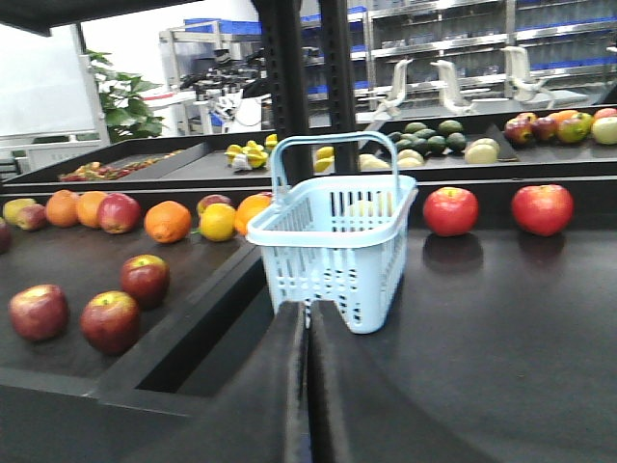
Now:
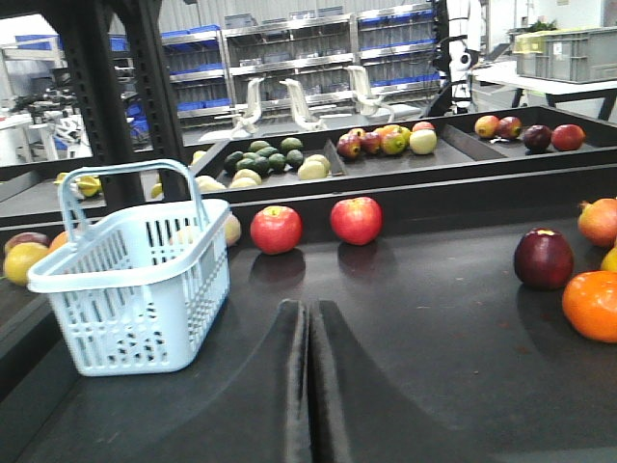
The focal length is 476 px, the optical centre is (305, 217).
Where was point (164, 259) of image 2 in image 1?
[344, 229]
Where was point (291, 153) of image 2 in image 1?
[452, 136]
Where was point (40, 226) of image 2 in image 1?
[225, 190]
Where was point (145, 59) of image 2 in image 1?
[334, 36]
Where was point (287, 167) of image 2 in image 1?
[447, 150]
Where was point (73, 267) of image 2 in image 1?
[276, 226]
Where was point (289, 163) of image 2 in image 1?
[450, 146]
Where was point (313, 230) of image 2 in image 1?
[485, 215]
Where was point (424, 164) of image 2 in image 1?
[609, 155]
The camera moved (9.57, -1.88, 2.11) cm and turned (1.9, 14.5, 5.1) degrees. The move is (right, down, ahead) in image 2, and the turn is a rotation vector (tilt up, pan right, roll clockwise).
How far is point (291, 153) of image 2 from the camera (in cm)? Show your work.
In image 1: (452, 136)
Lens distortion: small
Without the rotation = (452, 136) rotated by (-1.9, -14.5, -5.1) degrees = (320, 148)
Parallax in x = 320 - 291 = 29 px
Pixels from centre = 320 - 305 = 15 px
Depth = (focal length · move right - pixels from centre · move ahead) / parallax = (476 · 9.57 - 15 · 2.11) / 29 = (4555.32 - 31.65) / 29 = 4523.67 / 29 = 156.0 cm
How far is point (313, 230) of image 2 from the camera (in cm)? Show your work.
In image 1: (485, 215)
Lens distortion: small
Without the rotation = (485, 215) rotated by (-1.9, -14.5, -5.1) degrees = (357, 221)
Parallax in x = 357 - 313 = 44 px
Pixels from centre = 357 - 305 = 52 px
Depth = (focal length · move right - pixels from centre · move ahead) / parallax = (476 · 9.57 - 52 · 2.11) / 44 = (4555.32 - 109.72) / 44 = 4445.6 / 44 = 101.0 cm
